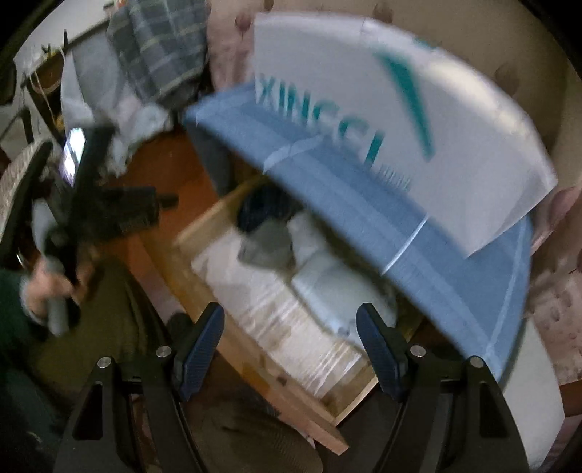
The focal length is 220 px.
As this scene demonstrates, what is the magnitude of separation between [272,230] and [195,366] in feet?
1.00

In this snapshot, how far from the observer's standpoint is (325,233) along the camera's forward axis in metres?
0.41

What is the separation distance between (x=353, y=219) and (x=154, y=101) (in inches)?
41.25

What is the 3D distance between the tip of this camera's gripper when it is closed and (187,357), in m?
0.07

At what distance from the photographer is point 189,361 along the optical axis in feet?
0.23

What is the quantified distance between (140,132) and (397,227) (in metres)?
1.12

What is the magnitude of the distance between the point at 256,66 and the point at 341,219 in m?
0.19

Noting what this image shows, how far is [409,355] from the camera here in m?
0.07

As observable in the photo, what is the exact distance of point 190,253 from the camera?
0.36 m

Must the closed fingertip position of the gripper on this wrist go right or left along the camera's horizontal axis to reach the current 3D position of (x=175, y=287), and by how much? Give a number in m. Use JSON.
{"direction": "left", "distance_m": 0.135}

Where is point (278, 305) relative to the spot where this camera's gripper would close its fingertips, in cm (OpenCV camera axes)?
(-2.1, 5.9, 22.8)

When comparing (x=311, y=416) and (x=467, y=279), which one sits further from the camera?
(x=311, y=416)

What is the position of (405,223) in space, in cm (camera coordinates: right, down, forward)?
(9.3, -1.8, 16.2)

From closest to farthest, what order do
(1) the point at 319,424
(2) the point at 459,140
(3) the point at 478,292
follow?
(2) the point at 459,140, (3) the point at 478,292, (1) the point at 319,424

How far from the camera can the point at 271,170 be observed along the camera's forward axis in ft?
0.59

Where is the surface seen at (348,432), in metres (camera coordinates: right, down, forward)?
(0.129, 0.408, 0.355)

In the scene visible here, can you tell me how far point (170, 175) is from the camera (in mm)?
790

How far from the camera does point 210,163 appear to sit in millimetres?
366

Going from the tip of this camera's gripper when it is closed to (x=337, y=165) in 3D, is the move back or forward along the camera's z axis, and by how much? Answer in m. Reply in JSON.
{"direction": "forward", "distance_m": 0.056}

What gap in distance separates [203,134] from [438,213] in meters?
0.32

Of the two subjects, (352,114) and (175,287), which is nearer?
(352,114)

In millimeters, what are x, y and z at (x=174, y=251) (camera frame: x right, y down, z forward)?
(-183, 7, 322)

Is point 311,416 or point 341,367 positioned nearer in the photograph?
point 311,416

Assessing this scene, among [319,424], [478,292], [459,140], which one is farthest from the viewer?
[319,424]

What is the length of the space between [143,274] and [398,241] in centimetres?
74.4

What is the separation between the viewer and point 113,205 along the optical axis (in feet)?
0.53

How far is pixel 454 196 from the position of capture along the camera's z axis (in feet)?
0.44
